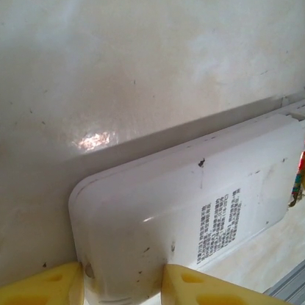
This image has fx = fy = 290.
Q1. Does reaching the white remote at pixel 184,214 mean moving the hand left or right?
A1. Right

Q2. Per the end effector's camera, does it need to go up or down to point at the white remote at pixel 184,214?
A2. Up

